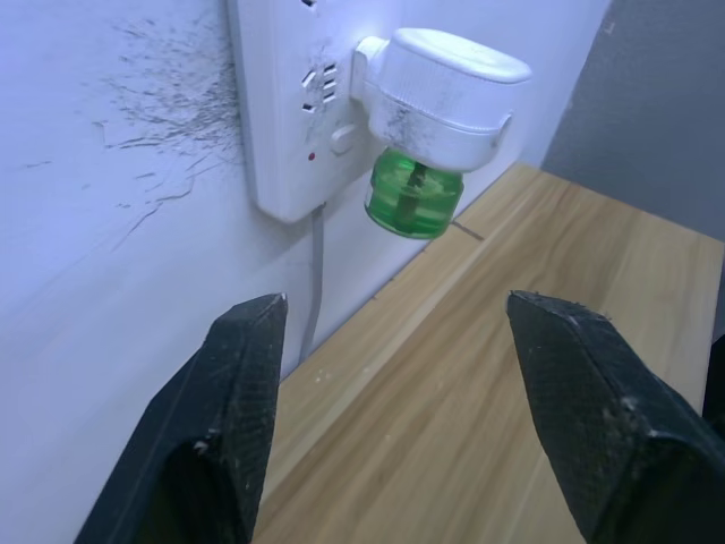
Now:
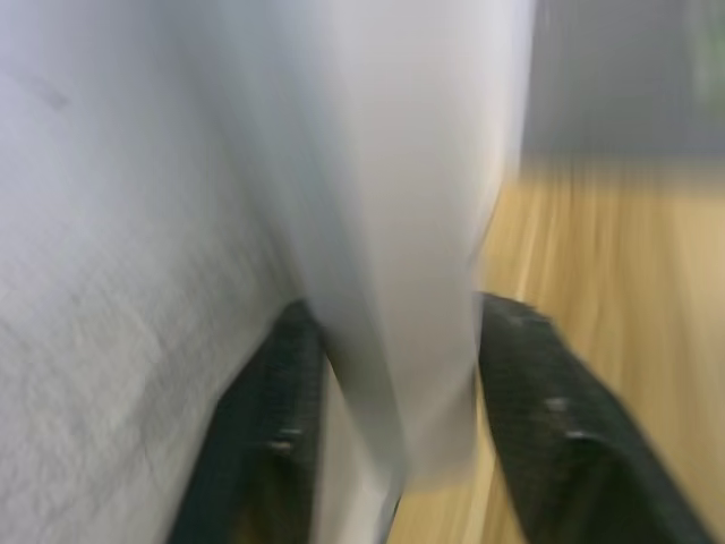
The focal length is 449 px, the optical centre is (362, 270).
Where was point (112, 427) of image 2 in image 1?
[198, 111]
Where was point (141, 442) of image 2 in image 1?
[207, 125]
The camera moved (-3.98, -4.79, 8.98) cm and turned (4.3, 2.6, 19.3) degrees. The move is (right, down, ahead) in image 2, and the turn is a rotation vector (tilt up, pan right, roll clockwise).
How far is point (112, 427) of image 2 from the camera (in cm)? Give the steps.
Same point in image 1: (198, 111)
Lens distortion: small
Without the rotation = (198, 111) rotated by (-4.3, -2.6, -19.3) degrees = (140, 211)
Parallax in y = 211 - 427 = -216 px
Pixels from centre = 211 - 270 = -59 px
Depth = (focal length × move down - pixels from centre × move ahead) / parallax = (449 × (-4.79) - (-59) × 8.98) / (-216) = (-2150.71 - (-529.82)) / (-216) = -1620.89 / (-216) = 7.5 cm
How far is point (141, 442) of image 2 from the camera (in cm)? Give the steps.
Same point in image 1: (207, 125)
Lens distortion: small
Without the rotation = (207, 125) rotated by (-4.3, -2.6, -19.3) degrees = (153, 221)
Parallax in y = 221 - 442 = -221 px
Pixels from centre = 221 - 270 = -49 px
Depth = (focal length × move down - pixels from centre × move ahead) / parallax = (449 × (-4.79) - (-49) × 8.98) / (-221) = (-2150.71 - (-440.02)) / (-221) = -1710.69 / (-221) = 7.7 cm
